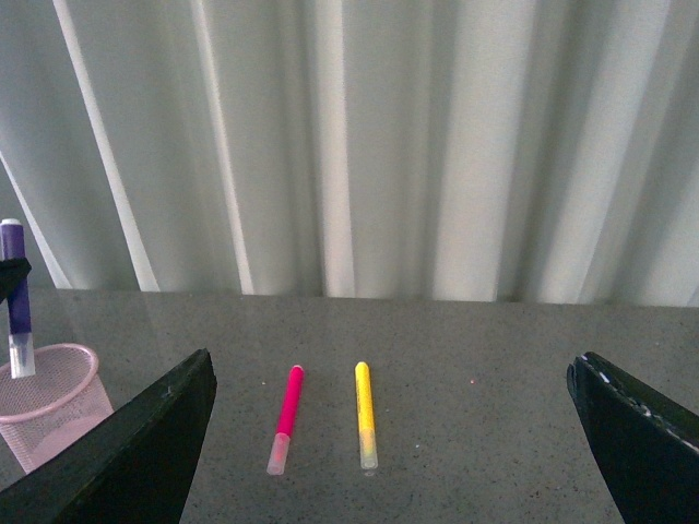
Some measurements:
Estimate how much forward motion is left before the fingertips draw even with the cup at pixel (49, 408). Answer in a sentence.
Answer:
Ignoring sideways offset, the cup at pixel (49, 408) is ahead of the fingertips along the approach axis by 6.0 inches.
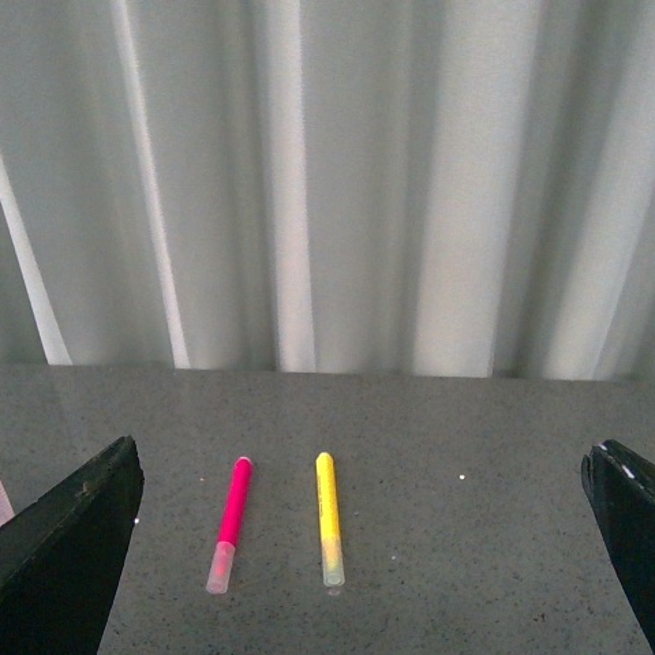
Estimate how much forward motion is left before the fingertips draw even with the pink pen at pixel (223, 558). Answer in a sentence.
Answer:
Ignoring sideways offset, the pink pen at pixel (223, 558) is ahead of the fingertips along the approach axis by 7.7 inches.
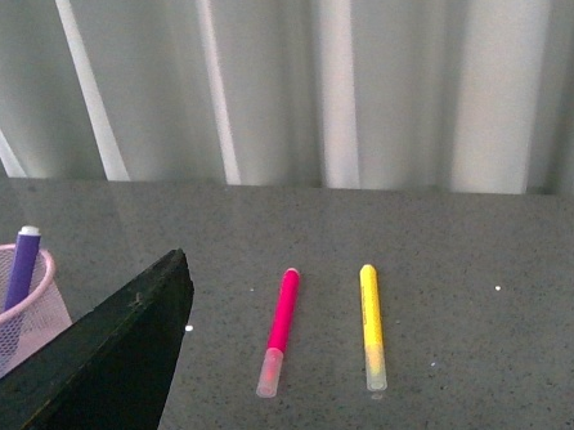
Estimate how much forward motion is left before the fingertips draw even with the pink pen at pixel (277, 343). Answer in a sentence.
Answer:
Ignoring sideways offset, the pink pen at pixel (277, 343) is ahead of the fingertips along the approach axis by 8.5 inches.
